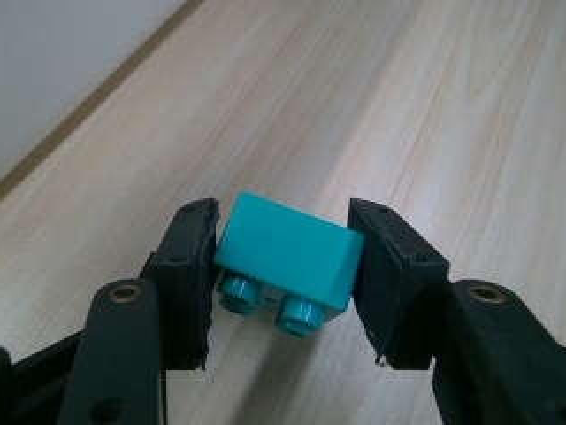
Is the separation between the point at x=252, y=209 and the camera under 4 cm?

no

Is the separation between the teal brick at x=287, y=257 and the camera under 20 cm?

yes

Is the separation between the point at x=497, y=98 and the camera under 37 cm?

yes

